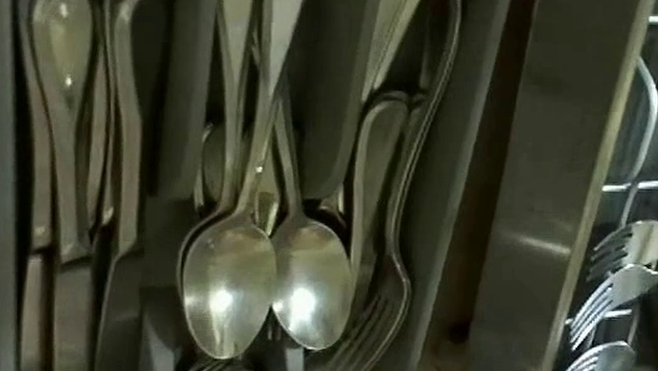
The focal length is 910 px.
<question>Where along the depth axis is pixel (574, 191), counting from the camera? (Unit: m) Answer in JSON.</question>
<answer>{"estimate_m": 0.359}</answer>
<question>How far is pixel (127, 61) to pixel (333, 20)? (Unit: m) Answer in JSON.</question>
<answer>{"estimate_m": 0.083}</answer>
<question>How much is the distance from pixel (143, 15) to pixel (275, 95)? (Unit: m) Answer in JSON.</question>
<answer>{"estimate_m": 0.063}</answer>
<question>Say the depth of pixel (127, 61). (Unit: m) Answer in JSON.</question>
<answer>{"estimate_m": 0.368}</answer>
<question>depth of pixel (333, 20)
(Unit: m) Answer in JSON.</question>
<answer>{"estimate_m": 0.393}</answer>
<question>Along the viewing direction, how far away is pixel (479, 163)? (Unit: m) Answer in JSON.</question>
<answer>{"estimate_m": 0.436}</answer>
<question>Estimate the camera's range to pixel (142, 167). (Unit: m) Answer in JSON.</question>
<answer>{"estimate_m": 0.397}</answer>
